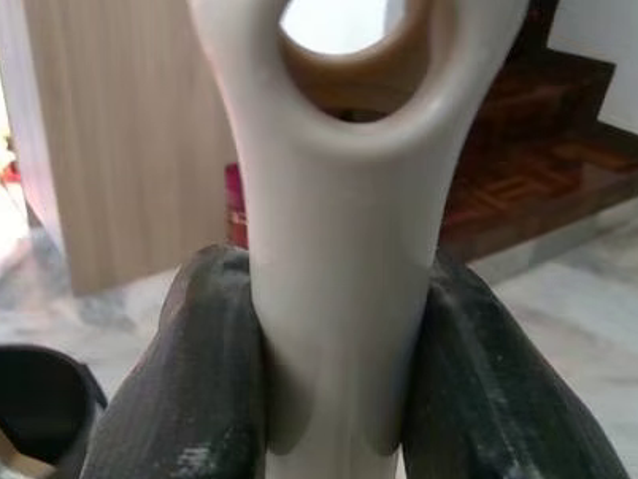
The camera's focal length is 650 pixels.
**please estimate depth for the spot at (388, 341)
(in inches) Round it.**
3 in, roughly.

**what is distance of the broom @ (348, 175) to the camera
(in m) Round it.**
It's 0.06 m away.

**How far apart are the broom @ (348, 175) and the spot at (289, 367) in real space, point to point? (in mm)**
About 27 mm, straight-line.

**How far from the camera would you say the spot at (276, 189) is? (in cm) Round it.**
About 6 cm.

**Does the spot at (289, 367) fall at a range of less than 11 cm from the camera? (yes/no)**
Yes.

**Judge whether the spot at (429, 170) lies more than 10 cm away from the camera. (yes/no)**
No.

